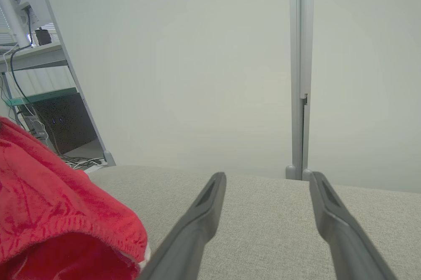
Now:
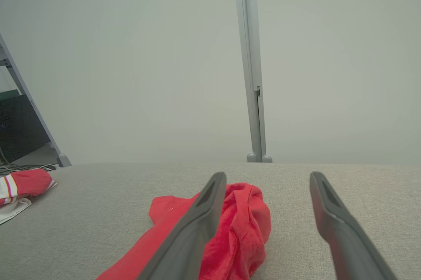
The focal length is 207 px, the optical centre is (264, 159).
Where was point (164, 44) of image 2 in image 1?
[210, 48]
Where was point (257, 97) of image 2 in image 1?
[303, 105]
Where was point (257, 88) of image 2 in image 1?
[305, 95]
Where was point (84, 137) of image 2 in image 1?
[128, 137]
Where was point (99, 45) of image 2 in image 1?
[147, 48]
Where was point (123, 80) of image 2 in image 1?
[167, 84]
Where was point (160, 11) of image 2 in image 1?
[209, 13]
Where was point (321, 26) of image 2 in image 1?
[387, 28]
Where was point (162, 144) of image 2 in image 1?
[200, 149]
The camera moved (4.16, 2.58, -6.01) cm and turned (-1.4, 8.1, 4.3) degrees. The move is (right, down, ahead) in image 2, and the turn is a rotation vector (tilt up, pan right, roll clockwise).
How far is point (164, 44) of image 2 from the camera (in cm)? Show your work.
In image 1: (210, 48)
Lens distortion: small
Corrected for the turn = (210, 48) rotated by (1.4, -8.1, -4.3) degrees = (167, 41)
Shift in x = 167 - 164 = 3 px, too small to triangulate
Depth ≈ 69.8 cm
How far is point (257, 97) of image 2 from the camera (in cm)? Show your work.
In image 1: (303, 105)
Lens distortion: small
Corrected for the turn = (303, 105) rotated by (1.4, -8.1, -4.3) degrees = (269, 99)
Shift in x = 269 - 257 = 12 px
Pixels from centre = 269 - 264 = 5 px
Depth = (focal length * move right - pixels from centre * move ahead) / shift = (207 * 4.16 - 5 * (-6.01)) / 12 = (861.12 - (-30.05)) / 12 = 891.17 / 12 = 74.3 cm
